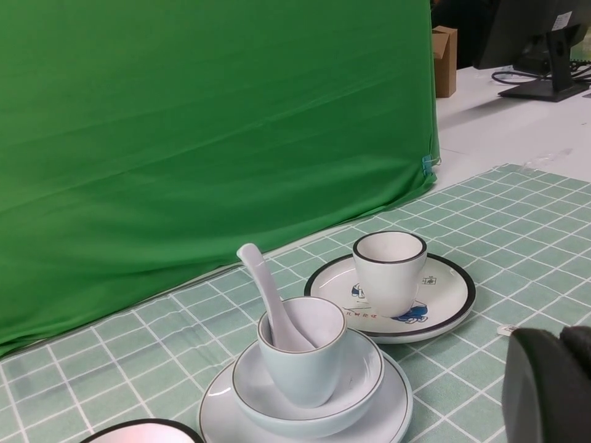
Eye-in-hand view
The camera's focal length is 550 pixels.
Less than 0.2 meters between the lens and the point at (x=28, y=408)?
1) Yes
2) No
2) No

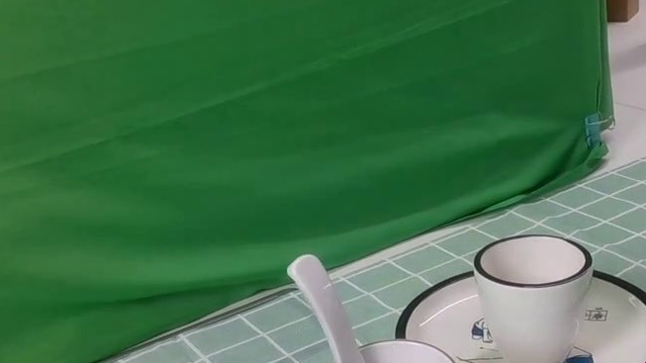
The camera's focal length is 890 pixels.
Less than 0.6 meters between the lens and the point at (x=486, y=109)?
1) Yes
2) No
2) No

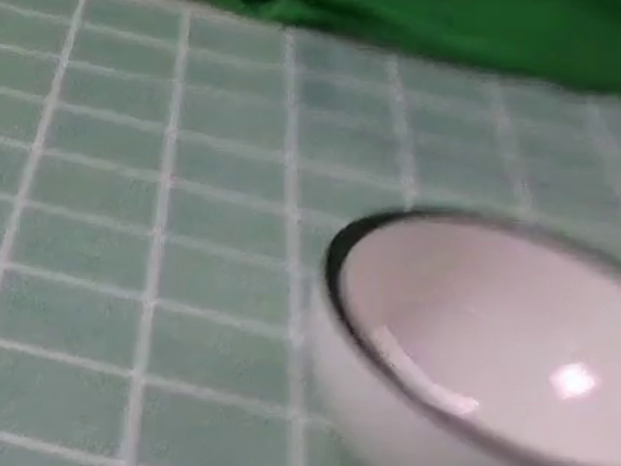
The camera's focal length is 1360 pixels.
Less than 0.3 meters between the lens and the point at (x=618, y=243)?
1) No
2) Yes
1) No

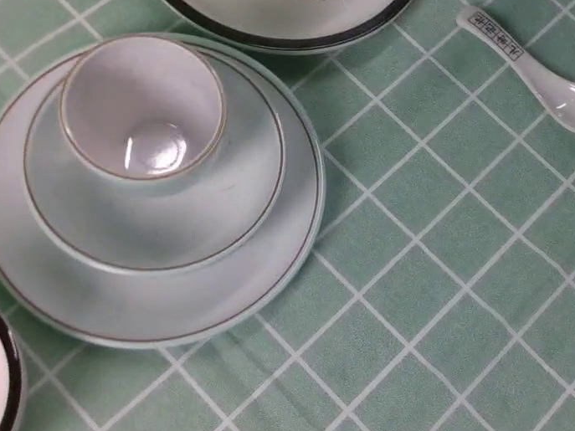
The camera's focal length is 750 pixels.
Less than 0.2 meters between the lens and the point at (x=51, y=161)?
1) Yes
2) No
2) No

